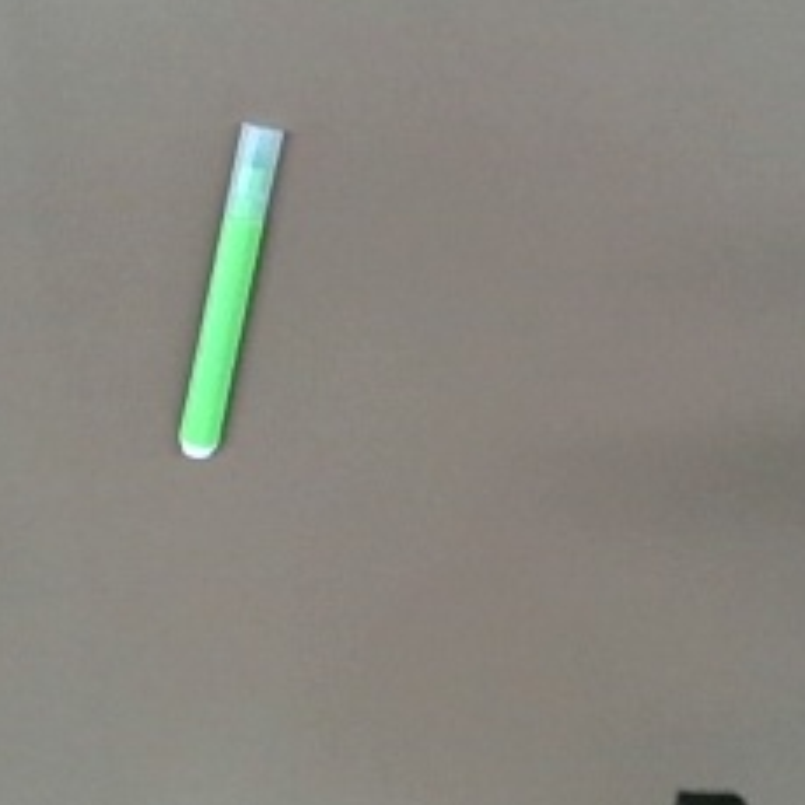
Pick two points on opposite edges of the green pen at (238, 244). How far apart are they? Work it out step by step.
True size ≈ 13.2 cm
Edge pixels: (195, 458), (262, 129)
Size in the image = √((262 - 195)² + (458 - 129)²) = 336 px
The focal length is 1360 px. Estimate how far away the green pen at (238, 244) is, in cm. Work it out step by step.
Depth = focal length · true size / size in the image = 1360 · 13.2 / 336 = 53.4 cm
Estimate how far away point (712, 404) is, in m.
0.541
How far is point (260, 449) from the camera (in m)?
0.544
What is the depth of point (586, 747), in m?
0.579
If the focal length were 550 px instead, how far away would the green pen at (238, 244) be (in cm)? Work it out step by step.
Depth = focal length · true size / size in the image = 550 · 13.2 / 336 = 21.6 cm
